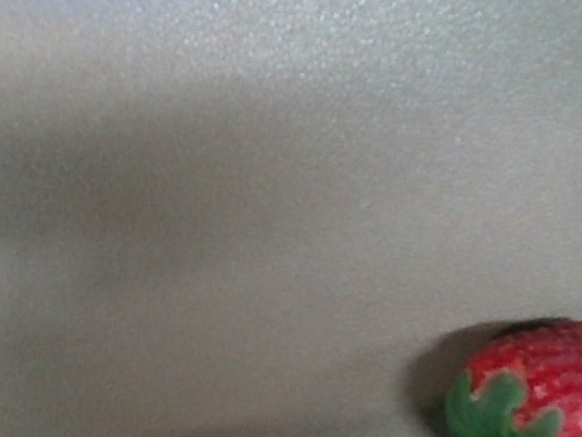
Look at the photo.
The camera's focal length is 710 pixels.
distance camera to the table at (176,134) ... 13.3 centimeters
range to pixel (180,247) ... 13.6 centimeters
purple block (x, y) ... Purple block not visible
